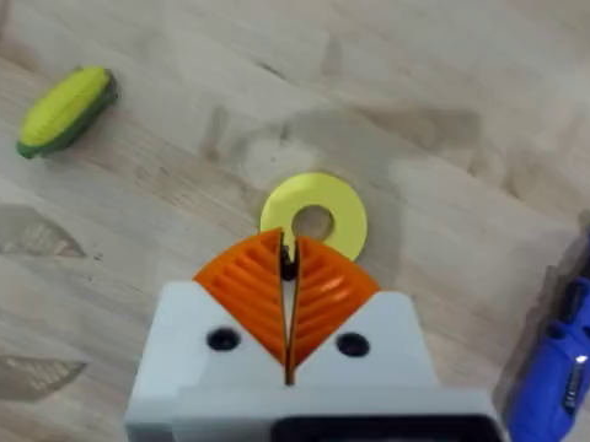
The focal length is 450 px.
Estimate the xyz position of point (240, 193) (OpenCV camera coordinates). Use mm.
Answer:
(-48, -24, 392)

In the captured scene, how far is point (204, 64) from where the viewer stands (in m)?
0.370

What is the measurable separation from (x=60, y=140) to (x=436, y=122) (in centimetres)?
31.3

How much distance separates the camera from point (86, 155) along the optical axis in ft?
1.240

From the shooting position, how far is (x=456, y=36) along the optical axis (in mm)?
377

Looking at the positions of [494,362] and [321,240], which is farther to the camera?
[494,362]

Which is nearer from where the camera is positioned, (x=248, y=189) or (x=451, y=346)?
(x=248, y=189)

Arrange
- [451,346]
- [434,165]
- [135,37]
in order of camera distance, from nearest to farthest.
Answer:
[135,37] < [434,165] < [451,346]

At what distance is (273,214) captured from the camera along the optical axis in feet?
1.249

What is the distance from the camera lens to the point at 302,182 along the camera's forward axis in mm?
377

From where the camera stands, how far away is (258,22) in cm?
36.6

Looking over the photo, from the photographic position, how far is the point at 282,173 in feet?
1.280

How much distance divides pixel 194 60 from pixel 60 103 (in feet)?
0.364

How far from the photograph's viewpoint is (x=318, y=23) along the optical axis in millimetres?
369

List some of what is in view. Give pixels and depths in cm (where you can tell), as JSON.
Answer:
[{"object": "cob", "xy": [65, 109], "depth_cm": 34.1}, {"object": "yellow ring-shaped disc", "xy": [312, 221]}, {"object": "screwdriver", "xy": [572, 356], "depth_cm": 39.1}]

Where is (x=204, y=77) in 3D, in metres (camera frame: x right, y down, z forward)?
(-0.076, -0.120, 0.372)

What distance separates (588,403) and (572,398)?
7.1cm

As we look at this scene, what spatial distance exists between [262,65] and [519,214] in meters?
0.261
